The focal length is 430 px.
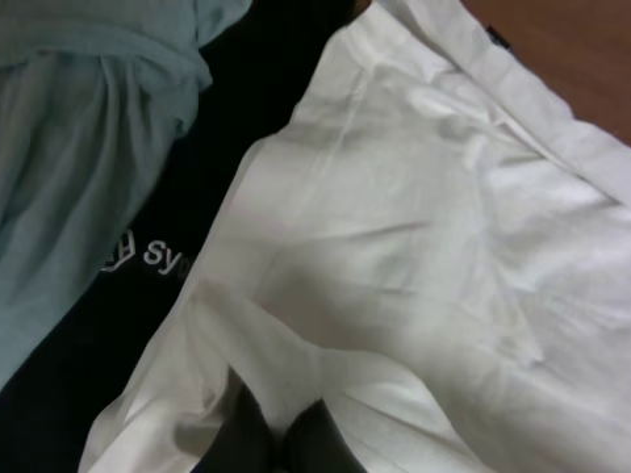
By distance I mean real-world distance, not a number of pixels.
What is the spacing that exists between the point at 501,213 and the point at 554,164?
0.147ft

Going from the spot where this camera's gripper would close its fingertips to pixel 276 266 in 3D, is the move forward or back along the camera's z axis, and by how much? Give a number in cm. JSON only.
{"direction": "forward", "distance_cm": 8.4}

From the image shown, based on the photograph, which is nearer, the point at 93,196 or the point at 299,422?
the point at 299,422

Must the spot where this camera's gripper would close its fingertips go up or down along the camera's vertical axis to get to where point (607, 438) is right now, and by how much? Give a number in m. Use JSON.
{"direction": "down", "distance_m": 0.057}

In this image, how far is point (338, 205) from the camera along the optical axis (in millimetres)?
191

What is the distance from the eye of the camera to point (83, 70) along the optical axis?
0.587 feet

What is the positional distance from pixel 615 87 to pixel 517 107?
0.069 metres

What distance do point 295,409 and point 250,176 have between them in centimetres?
12.1

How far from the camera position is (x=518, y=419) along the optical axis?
198 mm

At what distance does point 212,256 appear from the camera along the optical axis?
16.8cm

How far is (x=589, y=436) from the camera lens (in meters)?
0.199

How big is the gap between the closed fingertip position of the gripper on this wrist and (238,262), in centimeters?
8.3

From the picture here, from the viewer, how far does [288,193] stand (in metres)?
0.183

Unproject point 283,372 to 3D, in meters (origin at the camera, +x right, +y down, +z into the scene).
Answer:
(-0.007, 0.028, 0.088)

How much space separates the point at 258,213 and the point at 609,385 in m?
0.182

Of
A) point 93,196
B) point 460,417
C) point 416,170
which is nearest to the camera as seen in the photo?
point 93,196

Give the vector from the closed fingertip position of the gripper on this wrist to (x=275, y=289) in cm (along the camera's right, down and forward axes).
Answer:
(-0.9, -1.2, 8.1)

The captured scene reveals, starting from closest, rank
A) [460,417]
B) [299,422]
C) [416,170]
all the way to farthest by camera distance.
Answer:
[299,422]
[460,417]
[416,170]

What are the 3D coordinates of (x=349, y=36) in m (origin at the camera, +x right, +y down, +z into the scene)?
(0.017, -0.106, 0.227)

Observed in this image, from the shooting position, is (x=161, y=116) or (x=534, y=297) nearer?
(x=161, y=116)

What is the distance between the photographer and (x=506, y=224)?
22.8 cm

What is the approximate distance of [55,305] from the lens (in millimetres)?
159

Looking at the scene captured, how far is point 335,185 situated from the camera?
191 millimetres

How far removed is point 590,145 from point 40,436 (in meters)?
0.293

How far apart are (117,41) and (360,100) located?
11.6cm

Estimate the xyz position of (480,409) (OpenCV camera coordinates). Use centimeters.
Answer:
(7.4, 7.8, 19.7)

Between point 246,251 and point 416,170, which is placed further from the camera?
point 416,170
